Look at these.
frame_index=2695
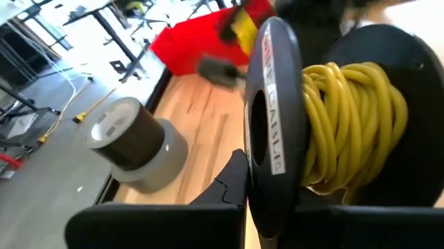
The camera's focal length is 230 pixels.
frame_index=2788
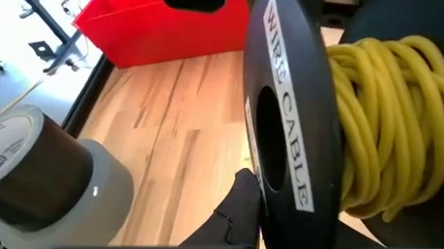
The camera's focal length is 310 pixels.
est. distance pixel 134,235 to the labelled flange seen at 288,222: 29.8 centimeters
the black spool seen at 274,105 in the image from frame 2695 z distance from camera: 6.3 centimeters
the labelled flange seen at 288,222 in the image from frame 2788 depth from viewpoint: 6.6 centimeters
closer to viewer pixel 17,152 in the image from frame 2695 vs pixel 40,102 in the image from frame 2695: Pixel 17,152 in the image from frame 2695
